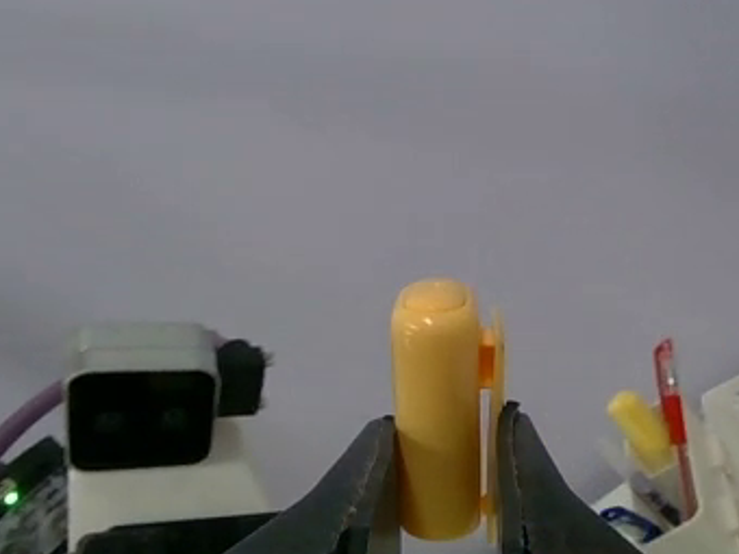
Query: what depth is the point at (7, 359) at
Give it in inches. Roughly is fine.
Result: Close to 29 inches.
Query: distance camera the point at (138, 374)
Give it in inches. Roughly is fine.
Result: That's 10 inches.
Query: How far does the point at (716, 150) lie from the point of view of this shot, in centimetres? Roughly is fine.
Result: Approximately 69 centimetres.
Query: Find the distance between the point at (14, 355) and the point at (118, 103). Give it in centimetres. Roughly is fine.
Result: My estimate is 22 centimetres.
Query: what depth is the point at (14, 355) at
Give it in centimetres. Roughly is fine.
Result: About 73 centimetres from the camera.
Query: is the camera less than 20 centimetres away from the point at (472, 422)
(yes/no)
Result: yes
